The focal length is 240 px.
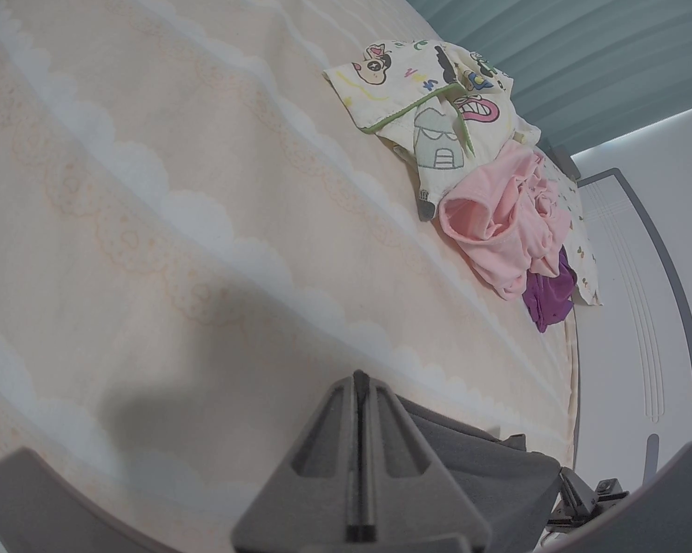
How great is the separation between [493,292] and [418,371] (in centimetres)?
14.4

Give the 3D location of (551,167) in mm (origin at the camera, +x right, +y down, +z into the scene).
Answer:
(858, -445, 748)

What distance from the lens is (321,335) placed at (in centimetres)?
9.5

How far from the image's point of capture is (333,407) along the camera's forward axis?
74 millimetres

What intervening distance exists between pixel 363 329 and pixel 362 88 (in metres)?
0.156

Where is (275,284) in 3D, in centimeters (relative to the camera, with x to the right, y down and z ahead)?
(-2.6, 0.3, 8.7)

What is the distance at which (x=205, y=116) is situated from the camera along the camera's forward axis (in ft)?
0.257

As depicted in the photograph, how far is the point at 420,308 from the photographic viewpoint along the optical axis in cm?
13.7

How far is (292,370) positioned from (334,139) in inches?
4.61

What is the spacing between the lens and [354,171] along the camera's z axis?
4.96 inches

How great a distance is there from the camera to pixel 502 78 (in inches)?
8.42

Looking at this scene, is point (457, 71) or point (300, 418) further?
point (457, 71)

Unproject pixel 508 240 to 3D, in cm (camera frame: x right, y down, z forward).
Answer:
(13.3, -2.8, 17.2)

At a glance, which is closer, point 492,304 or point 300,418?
point 300,418

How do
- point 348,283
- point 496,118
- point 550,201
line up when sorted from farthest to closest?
point 550,201 → point 496,118 → point 348,283

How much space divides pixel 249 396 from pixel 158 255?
53 millimetres

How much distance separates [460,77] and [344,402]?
0.317 m

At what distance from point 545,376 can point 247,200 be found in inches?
19.08

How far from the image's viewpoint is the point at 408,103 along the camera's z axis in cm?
14.1

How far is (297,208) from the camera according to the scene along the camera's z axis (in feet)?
0.324

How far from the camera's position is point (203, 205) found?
0.246 feet

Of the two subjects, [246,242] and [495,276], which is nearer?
[246,242]

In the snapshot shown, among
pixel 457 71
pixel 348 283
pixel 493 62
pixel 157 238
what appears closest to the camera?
pixel 157 238
